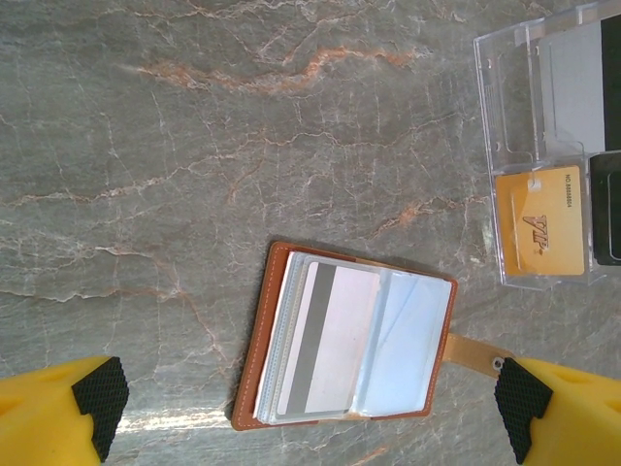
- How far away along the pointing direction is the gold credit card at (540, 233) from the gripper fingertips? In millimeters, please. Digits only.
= 198
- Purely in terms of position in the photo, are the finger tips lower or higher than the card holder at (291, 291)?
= lower
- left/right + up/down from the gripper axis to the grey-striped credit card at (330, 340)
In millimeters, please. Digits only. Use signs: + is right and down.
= [12, 81]
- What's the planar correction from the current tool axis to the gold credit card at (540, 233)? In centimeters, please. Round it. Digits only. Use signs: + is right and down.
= [18, 6]
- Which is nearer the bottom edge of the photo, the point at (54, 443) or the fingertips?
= the point at (54, 443)
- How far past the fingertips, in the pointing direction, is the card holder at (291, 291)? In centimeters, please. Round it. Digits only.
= 10
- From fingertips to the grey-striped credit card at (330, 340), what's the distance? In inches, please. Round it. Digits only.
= 5
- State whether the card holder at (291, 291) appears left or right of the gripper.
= left
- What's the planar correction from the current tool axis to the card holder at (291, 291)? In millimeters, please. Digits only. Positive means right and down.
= [-11, 47]
